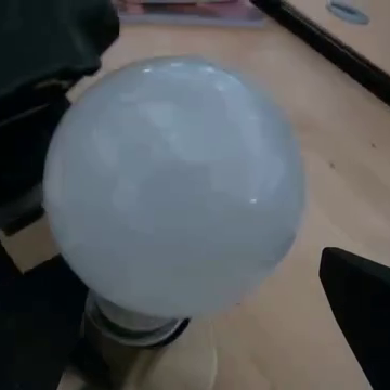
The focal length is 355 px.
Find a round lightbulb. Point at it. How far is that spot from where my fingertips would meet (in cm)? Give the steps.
Where the fingertips would meet: pixel (207, 256), depth ~ 10.9 cm
Round lightbulb: pixel (173, 184), depth ~ 6.7 cm
Ahead = object depth - fingertip depth = 6.7 - 10.9 = -4.2 cm
Right of the fingertips ~ -1.0 cm
Down from the fingertips ~ -2.1 cm
Straight-line distance = sqrt(ahead**2 + right**2 + down**2) = sqrt((-4.2)**2 + (-1.0)**2 + (-2.1)**2) = 4.8 cm
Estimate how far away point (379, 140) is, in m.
0.362
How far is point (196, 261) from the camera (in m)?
0.072
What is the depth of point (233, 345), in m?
0.198
